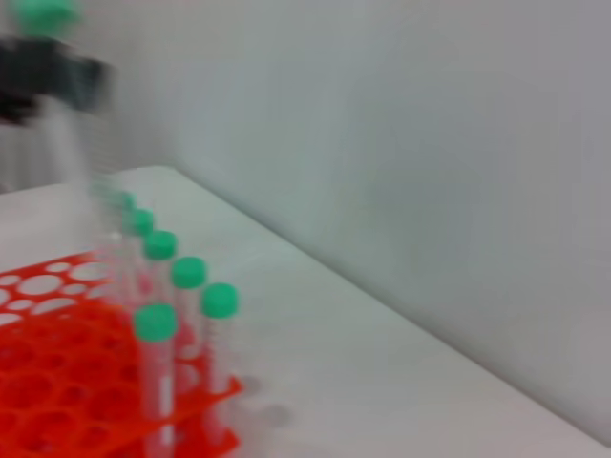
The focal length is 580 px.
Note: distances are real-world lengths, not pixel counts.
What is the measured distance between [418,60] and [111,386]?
327 mm

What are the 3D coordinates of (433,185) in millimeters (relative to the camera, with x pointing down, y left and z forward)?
(-37, -101, 481)

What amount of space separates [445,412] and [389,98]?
25.7 centimetres

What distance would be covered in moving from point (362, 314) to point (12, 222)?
402 mm

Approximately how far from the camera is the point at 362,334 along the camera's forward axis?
516 mm

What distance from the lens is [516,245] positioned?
43.7cm

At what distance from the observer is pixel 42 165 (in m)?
1.095

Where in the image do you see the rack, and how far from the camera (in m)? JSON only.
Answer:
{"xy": [48, 381], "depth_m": 0.365}

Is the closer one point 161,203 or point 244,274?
point 244,274

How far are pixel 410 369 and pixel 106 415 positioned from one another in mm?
242

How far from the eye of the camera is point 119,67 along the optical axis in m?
0.860

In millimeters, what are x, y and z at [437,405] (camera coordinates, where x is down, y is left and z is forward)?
(134, -96, 446)

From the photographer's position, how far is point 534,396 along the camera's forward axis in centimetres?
46.5

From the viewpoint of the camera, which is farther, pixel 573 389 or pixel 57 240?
pixel 57 240

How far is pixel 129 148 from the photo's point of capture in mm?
913

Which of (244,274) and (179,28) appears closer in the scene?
(244,274)

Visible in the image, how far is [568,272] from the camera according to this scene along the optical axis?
41.2 centimetres

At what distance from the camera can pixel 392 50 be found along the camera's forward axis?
476mm
